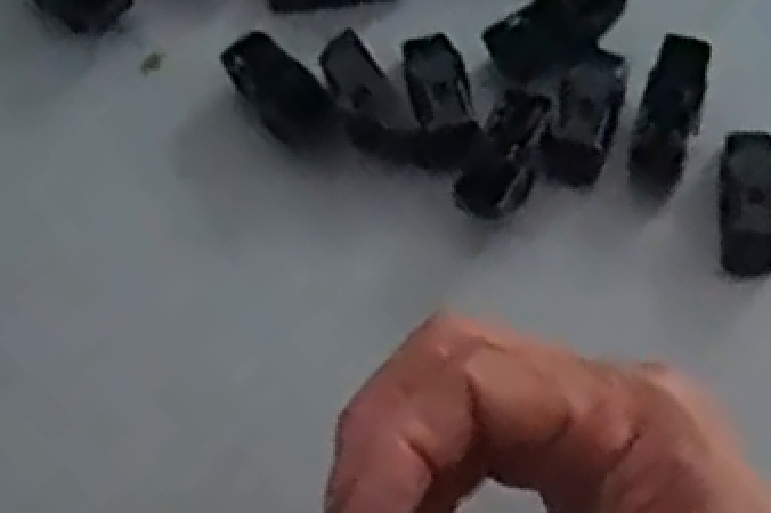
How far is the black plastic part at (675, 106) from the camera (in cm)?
41.3
